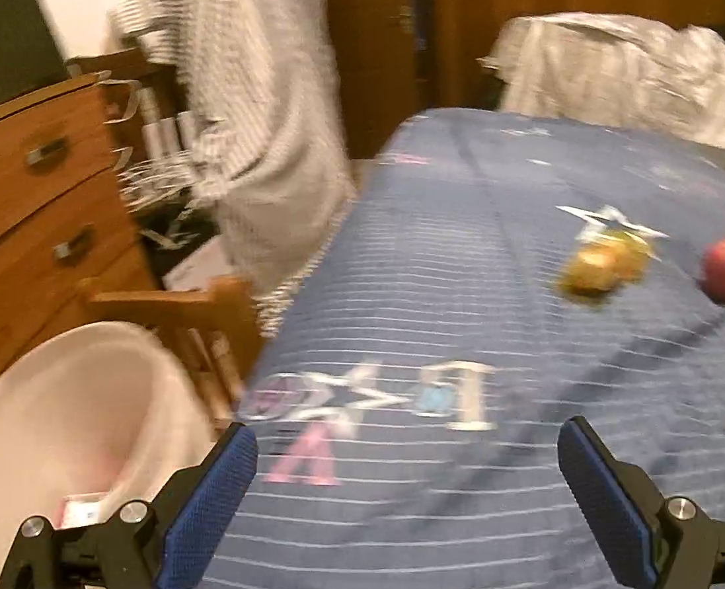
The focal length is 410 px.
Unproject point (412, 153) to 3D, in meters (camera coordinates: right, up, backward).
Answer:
(0.089, 0.266, -0.727)

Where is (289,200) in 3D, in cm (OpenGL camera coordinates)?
(-24.2, 30.5, -128.4)

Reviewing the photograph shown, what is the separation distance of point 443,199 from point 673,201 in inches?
15.85

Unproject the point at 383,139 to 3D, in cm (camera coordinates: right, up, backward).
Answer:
(11.7, 99.7, -246.7)

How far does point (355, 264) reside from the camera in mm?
390

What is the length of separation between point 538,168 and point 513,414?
54.7 centimetres

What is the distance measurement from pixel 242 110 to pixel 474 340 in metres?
1.171

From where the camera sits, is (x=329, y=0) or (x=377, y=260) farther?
(x=329, y=0)

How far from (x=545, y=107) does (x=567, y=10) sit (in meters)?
0.829

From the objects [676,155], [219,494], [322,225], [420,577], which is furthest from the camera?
[322,225]

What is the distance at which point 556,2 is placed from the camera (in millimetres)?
1493

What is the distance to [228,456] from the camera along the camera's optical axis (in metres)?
0.092

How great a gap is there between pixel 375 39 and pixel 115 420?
2.468m

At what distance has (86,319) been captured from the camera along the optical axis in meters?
0.394

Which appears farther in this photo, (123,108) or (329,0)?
(329,0)

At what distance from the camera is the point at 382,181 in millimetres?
597

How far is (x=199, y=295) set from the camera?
0.350 metres

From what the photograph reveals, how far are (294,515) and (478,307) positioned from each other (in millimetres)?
214

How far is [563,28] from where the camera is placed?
117.6 centimetres

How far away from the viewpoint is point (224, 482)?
0.286ft

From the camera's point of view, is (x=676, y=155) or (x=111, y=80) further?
(x=111, y=80)

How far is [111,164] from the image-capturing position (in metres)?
0.700

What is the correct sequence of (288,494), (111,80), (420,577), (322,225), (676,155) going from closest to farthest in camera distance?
(420,577)
(288,494)
(676,155)
(111,80)
(322,225)
